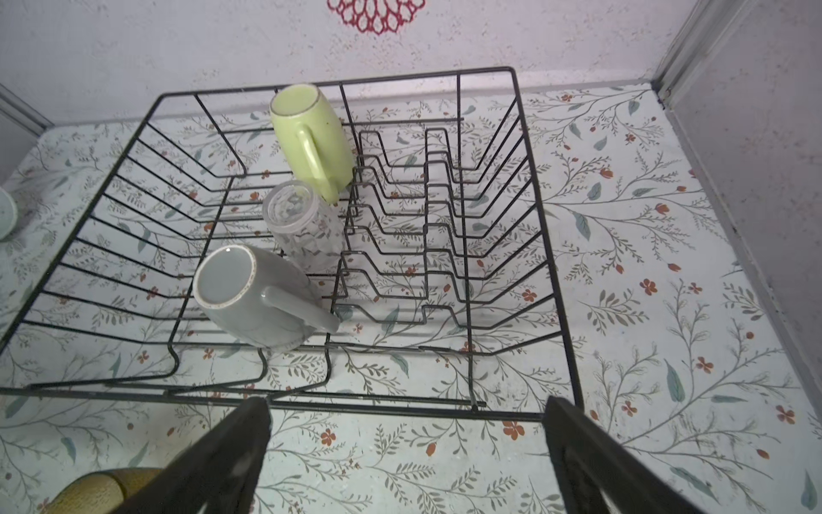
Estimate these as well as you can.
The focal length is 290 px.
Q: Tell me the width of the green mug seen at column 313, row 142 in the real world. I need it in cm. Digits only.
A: 7.4
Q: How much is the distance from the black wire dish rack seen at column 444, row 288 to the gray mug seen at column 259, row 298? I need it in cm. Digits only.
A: 19.8
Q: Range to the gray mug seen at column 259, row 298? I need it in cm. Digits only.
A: 22.8
